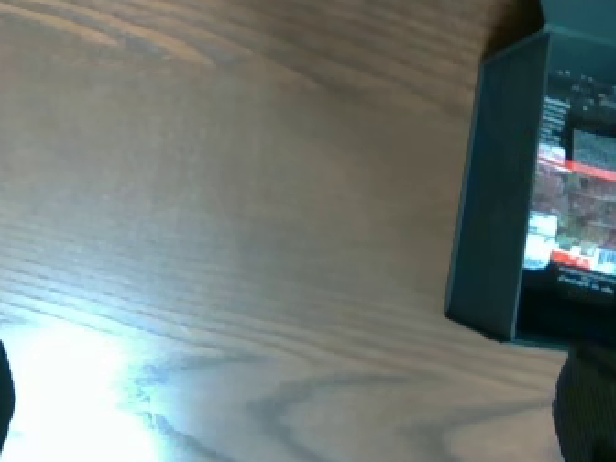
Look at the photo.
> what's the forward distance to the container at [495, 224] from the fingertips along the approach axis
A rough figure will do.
242 mm
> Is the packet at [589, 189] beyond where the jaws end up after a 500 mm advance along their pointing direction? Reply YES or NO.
NO
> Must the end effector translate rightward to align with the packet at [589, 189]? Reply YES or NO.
YES
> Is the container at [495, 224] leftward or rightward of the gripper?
Right
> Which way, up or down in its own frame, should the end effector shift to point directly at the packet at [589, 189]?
Down
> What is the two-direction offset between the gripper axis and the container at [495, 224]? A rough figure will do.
Right by 134 mm, down by 126 mm
